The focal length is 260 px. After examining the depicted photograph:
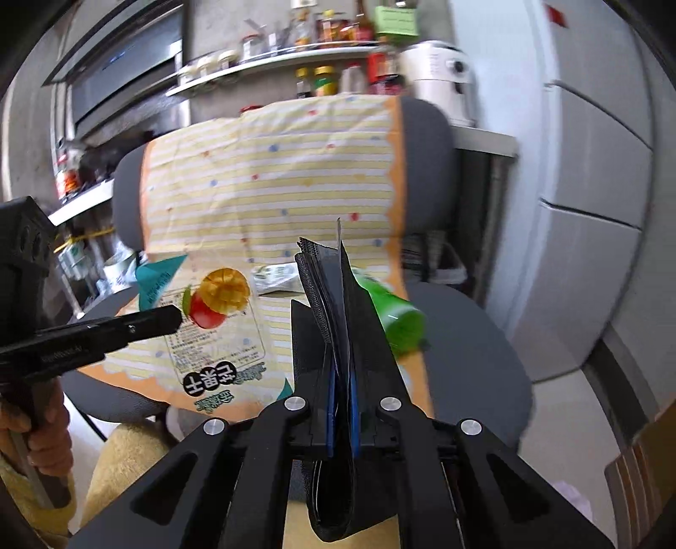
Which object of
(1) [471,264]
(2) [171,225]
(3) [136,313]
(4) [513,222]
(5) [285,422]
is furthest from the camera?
(1) [471,264]

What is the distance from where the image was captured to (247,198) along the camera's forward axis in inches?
17.06

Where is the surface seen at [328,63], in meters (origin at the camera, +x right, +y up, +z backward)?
(-0.044, 0.773, -0.649)

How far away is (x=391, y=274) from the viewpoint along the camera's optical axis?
0.494 m

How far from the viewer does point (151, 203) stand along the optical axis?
467mm

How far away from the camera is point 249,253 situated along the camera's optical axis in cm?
49.0

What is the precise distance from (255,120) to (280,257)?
0.900ft

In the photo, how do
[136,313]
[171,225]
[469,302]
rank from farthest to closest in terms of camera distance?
[171,225], [469,302], [136,313]

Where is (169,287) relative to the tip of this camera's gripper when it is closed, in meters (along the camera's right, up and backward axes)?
(-0.120, 0.037, -0.024)

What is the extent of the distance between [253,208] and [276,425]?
0.439 metres

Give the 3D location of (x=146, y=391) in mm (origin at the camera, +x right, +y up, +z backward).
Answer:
(-246, -131, -242)

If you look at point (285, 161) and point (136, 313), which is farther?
point (285, 161)

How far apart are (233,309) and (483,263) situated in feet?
2.173

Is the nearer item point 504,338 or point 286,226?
point 504,338

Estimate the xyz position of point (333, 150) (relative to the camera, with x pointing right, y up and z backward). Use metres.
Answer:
(-0.013, 0.238, -0.408)

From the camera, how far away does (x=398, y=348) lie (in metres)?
0.298

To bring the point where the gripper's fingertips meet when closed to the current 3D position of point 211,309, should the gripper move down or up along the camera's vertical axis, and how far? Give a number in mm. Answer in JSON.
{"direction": "up", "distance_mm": 21}

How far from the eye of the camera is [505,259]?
603mm

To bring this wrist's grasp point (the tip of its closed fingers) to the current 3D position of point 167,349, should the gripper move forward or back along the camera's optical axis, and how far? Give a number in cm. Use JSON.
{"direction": "forward", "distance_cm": 2.0}

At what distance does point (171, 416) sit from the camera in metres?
0.225

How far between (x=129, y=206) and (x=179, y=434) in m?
0.569

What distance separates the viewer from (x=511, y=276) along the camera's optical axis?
22.66 inches

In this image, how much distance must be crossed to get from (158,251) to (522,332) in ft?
3.082

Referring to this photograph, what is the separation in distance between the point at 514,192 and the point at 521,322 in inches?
13.08

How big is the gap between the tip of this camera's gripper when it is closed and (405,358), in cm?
19.4

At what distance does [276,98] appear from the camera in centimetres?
74.4
